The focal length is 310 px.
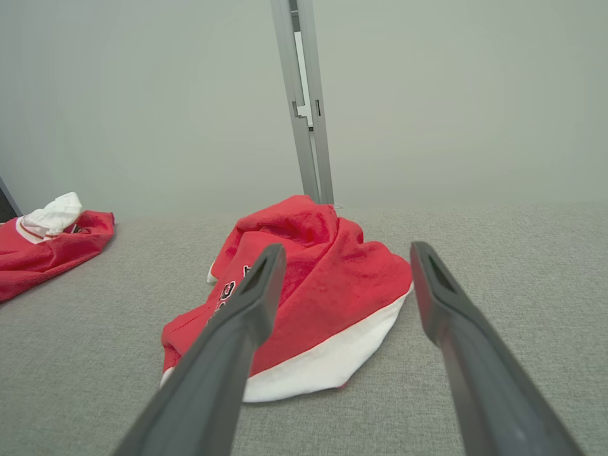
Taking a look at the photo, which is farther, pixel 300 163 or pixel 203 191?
pixel 203 191

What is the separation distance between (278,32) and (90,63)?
473 millimetres

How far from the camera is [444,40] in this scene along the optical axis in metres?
0.585

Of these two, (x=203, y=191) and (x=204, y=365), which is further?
(x=203, y=191)

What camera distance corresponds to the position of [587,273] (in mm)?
275

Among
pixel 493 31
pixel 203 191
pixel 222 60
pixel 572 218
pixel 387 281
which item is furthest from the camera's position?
pixel 203 191

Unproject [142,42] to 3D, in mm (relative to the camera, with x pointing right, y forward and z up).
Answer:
(-365, 731, 421)

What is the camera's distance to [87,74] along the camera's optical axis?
2.616ft

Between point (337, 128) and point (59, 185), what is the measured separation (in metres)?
0.851

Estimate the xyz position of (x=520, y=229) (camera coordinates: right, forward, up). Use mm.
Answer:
(266, 358, -2)

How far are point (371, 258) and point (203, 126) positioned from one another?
673mm

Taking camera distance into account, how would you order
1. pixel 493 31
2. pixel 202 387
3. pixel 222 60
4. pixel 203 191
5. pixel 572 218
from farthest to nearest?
pixel 203 191 > pixel 222 60 > pixel 493 31 > pixel 572 218 > pixel 202 387

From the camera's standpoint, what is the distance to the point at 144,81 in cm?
77.3

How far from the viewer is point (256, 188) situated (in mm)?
840

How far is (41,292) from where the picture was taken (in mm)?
398

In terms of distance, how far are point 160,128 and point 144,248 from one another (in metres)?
0.480

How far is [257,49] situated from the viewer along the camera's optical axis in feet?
2.233

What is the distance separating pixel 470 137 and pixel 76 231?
746 mm

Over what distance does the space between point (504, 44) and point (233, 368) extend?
2.447 ft

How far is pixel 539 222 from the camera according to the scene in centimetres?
36.7

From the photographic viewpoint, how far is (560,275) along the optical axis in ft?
0.910

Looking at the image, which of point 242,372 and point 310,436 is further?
point 310,436

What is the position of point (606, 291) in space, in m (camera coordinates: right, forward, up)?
(0.273, 0.252, -0.057)
